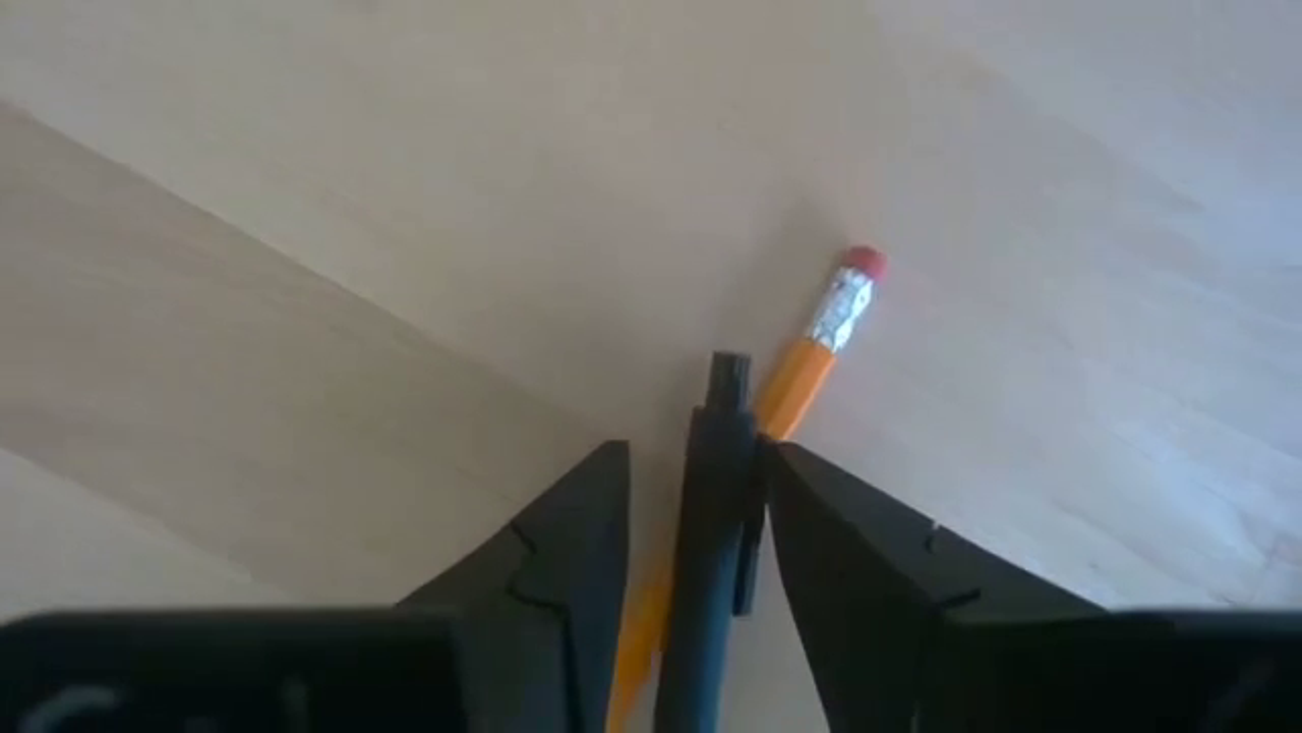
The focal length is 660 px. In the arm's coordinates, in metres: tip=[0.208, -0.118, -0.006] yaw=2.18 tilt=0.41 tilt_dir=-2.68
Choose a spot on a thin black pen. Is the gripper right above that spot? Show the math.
Thin black pen: at (713, 534)
Going straight down, the gripper lands at: (710, 474)
Offset right in the image ≈ 0.000 m
Offset up in the image ≈ -0.011 m
Image right, in the arm's axes = (cos(yaw), sin(yaw)) = (cos(2.18), sin(2.18)) = (-0.572, 0.820)
Image up, in the arm's axes = (-sin(yaw), cos(yaw)) = (-0.820, -0.572)
Move = offset right × image right + offset up × image up = 0.000 × (-0.572, 0.820) + (-0.011) × (-0.820, -0.572) = (0.009, 0.006) m
Target = tip + move = (0.208, -0.118) + (0.009, 0.006) = (0.217, -0.112) m
Distance to move = √(0.009² + 0.006²) = 0.011 m
Lined up (within 0.02 m)? 0.011 < 0.02, so yes
